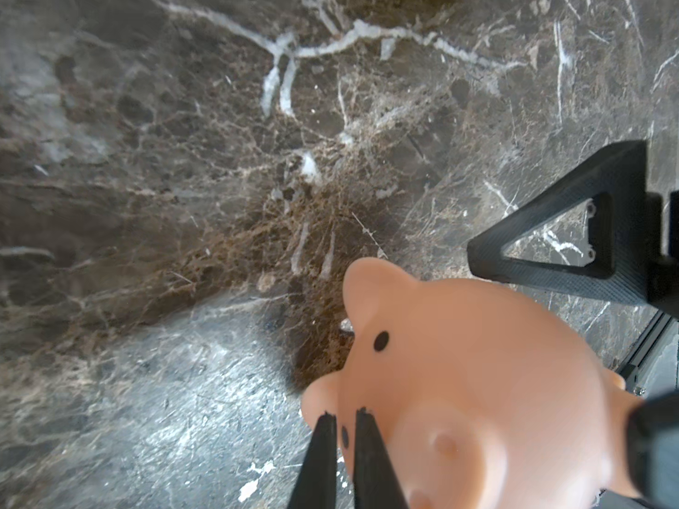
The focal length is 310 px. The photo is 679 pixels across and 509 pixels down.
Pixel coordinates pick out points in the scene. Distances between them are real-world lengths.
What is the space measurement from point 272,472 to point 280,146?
0.150 metres

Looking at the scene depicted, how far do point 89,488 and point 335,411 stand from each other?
0.315 feet

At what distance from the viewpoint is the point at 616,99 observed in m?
0.299

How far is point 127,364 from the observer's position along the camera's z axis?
0.391 feet

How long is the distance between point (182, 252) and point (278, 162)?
5.4 cm

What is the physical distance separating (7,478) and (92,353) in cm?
4.4

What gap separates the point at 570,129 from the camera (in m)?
0.261

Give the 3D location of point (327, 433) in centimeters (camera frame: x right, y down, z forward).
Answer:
(-0.3, 4.5, 8.3)

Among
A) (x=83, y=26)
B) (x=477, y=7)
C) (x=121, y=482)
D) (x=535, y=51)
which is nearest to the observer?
(x=83, y=26)

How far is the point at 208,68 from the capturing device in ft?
0.397

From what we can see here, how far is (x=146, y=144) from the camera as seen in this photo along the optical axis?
11.4cm

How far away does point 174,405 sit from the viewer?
129 mm

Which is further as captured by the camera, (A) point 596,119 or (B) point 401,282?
(A) point 596,119

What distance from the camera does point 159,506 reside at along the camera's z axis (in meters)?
0.131

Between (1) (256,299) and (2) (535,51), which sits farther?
(2) (535,51)

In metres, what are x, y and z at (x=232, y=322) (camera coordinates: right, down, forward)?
(-0.047, 0.028, 0.137)

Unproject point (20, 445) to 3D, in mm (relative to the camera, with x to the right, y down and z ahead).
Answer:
(-109, 61, 106)

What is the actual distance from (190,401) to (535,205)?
16.6 centimetres

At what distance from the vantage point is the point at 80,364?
11.2cm

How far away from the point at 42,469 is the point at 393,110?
205mm

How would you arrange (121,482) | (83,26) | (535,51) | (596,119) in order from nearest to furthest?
(83,26), (121,482), (535,51), (596,119)

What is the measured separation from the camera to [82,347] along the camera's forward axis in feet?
0.367

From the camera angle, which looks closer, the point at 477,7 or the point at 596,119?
the point at 477,7
